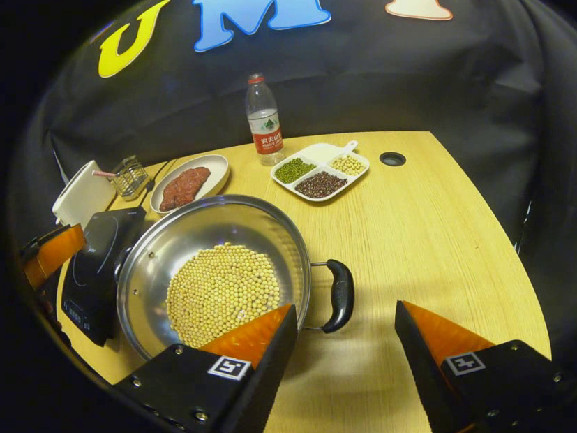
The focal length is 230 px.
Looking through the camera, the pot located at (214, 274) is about 31.0 cm away.
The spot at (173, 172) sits 51.8 cm from the camera.
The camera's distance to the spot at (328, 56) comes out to 38.1 cm.
